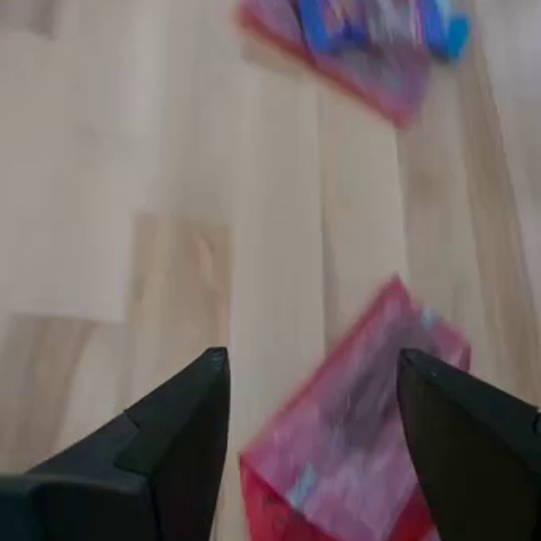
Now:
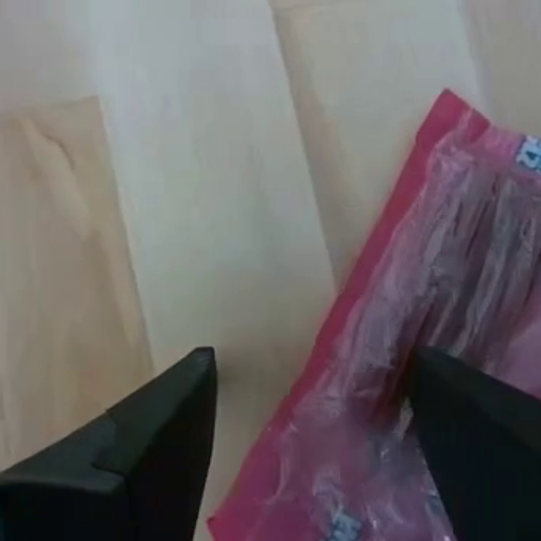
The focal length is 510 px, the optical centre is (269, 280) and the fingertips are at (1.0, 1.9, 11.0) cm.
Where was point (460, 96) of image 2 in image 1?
[400, 278]
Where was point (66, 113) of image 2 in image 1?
[215, 231]
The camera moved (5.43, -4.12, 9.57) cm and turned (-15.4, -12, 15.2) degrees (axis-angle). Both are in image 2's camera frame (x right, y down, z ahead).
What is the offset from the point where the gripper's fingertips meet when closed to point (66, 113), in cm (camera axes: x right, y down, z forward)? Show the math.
Same point in image 1: (215, 231)
Lens distortion: small
With the camera's turn undone = (215, 231) rotated by (15.4, 12, -15.2) degrees = (291, 90)
Parallax in x = 291 - 66 = 225 px
Pixels from centre = 291 - 269 = 22 px
Depth = (focal length * move right - pixels from centre * move ahead) / parallax = (510 * 5.43 - 22 * 9.57) / 225 = (2769.3 - 210.54) / 225 = 2558.76 / 225 = 11.4 cm
Right of the camera = (x - centre x) * depth / focal length = (66 - 269) * 11.4 / 510 = -4.5 cm
Down from the camera = (y - centre y) * depth / focal length = (113 - 280) * 11.4 / 510 = -3.7 cm
Offset = (right, down, depth) - fingertips = (-4.5, -3.7, 11.4) - (1.0, 1.9, 11.0) = (-5.5, -5.6, 0.4) cm
Between the fingers? no
